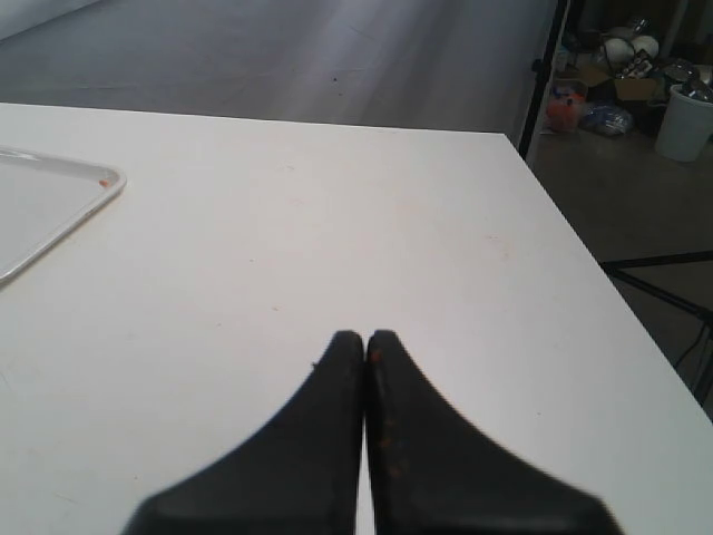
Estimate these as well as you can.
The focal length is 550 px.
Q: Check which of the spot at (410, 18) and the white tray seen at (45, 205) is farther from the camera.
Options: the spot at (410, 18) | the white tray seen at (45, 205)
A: the spot at (410, 18)
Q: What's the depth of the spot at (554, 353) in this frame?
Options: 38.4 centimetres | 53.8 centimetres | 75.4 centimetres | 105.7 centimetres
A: 38.4 centimetres
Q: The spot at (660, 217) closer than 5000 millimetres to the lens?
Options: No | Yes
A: Yes
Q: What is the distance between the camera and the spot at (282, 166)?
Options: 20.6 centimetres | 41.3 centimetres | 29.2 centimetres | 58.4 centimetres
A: 58.4 centimetres
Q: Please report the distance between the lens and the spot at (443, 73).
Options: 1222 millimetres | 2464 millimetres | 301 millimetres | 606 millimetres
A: 1222 millimetres
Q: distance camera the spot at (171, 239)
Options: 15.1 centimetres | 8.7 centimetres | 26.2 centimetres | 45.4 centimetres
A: 45.4 centimetres
